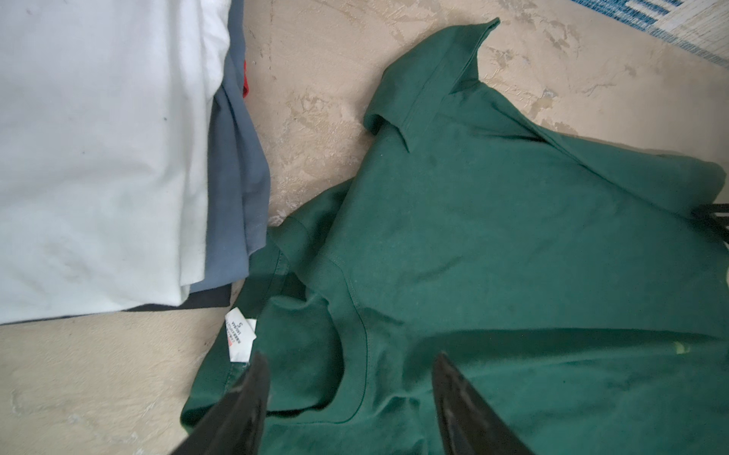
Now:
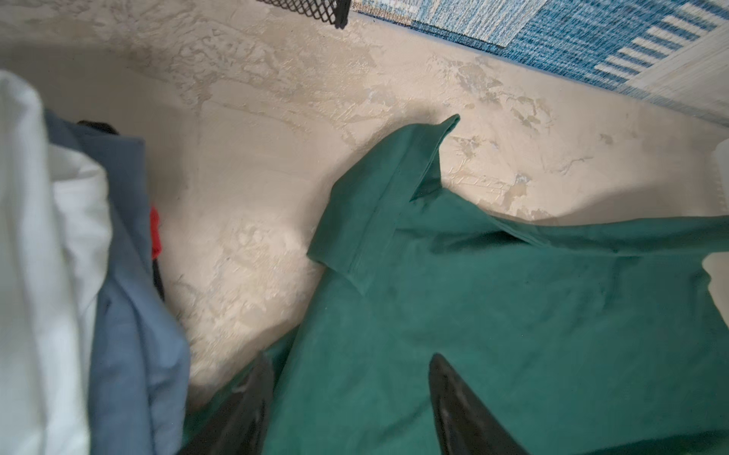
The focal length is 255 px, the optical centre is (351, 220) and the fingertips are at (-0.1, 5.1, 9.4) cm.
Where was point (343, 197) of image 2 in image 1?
[396, 73]
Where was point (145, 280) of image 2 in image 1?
[242, 102]
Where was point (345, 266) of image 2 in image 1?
[398, 122]
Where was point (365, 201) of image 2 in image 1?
[415, 79]
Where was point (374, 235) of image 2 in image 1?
[421, 107]
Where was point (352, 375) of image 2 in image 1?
[395, 224]
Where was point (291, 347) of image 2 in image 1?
[348, 188]
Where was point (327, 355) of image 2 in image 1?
[378, 197]
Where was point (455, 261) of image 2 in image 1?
[488, 148]
